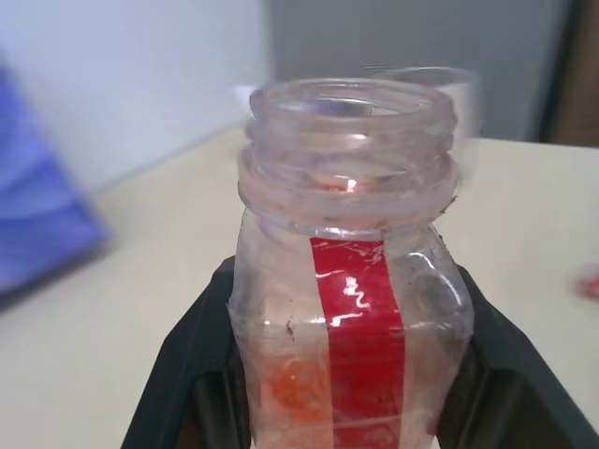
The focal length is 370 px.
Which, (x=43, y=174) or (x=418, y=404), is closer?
(x=418, y=404)

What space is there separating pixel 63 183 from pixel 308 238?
397 mm

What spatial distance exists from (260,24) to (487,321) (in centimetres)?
89.6

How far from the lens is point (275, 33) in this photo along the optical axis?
81.7 centimetres

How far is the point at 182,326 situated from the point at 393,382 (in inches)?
1.48

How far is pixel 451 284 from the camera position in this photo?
65 millimetres

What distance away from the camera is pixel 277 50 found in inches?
32.92

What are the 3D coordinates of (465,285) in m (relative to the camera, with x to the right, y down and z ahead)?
(0.031, 0.011, 0.068)

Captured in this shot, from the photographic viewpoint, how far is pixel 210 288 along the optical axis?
7.2 centimetres

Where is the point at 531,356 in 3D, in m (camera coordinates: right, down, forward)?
(0.038, 0.022, 0.060)

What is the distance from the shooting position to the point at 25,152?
360 mm

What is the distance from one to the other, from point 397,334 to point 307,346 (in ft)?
0.05

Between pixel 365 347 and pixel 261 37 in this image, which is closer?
pixel 365 347

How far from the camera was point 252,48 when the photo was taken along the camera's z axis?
2.678 ft

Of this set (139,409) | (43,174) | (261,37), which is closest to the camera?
(139,409)

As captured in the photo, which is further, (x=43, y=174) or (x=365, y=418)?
(x=43, y=174)

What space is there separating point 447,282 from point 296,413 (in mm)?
35

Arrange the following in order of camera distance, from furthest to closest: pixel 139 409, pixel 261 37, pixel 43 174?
1. pixel 261 37
2. pixel 43 174
3. pixel 139 409

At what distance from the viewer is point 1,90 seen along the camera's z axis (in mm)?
358

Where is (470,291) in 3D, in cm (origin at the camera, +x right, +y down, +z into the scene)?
(3.2, 1.3, 7.0)

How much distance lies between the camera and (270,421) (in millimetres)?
65

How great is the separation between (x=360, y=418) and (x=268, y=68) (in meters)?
0.91

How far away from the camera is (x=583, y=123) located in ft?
2.75
